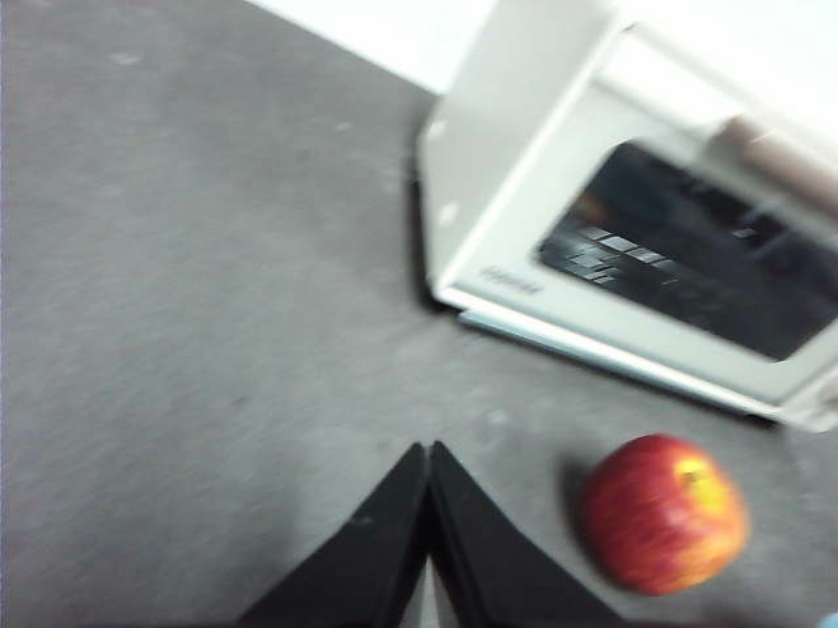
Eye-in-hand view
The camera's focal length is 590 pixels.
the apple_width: 8 cm.
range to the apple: 28 cm.
